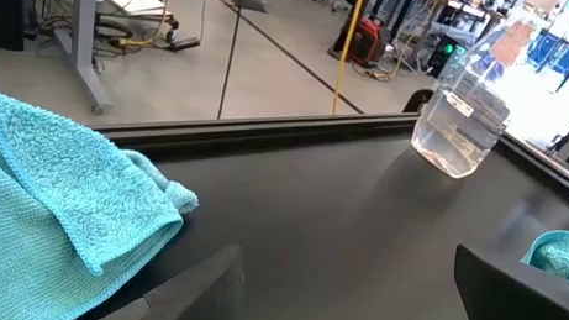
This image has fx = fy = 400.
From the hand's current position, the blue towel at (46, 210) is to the left.
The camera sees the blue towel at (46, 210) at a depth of 0.202 m.
